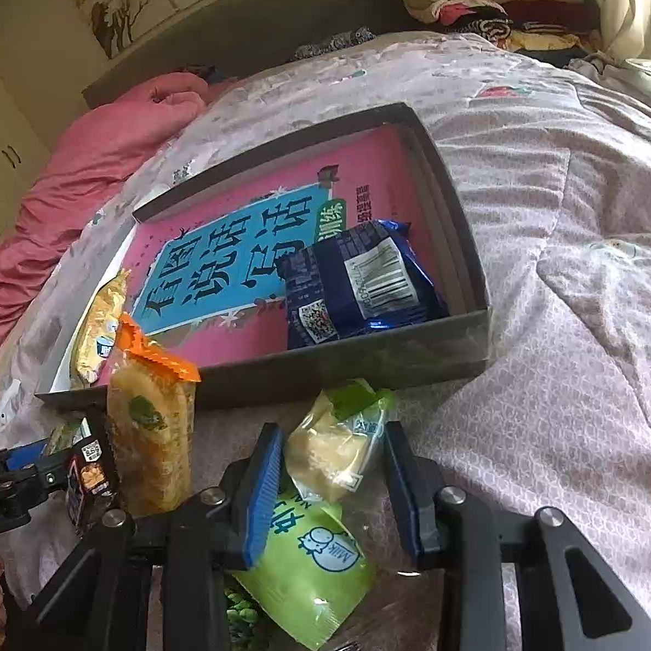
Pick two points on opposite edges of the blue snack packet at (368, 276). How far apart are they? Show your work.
Actual span ≈ 5.3 cm
Endpoints: (286, 294), (421, 266)
Apparent span = sqrt((421 - 286)^2 + (294 - 266)^2) = 138 px
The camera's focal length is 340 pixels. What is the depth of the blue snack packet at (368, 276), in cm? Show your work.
Depth = focal length * actual span / apparent span = 340 * 5.3 / 138 = 13.1 cm
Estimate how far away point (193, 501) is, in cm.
7.3
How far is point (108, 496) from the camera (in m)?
0.10
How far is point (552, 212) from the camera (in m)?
0.15
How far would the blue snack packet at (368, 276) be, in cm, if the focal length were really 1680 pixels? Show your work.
Depth = focal length * actual span / apparent span = 1680 * 5.3 / 138 = 64.5 cm
